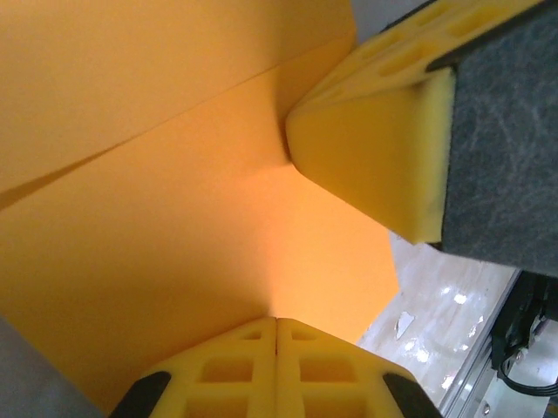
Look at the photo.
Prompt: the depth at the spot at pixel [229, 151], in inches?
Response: 2.9

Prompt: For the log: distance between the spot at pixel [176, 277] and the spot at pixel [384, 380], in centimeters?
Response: 4.5

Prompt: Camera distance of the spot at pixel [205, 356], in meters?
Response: 0.072

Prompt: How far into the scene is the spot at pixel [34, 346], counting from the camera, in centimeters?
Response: 5.7

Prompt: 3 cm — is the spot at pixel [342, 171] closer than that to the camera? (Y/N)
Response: N

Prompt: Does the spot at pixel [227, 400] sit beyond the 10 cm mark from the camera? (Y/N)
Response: N

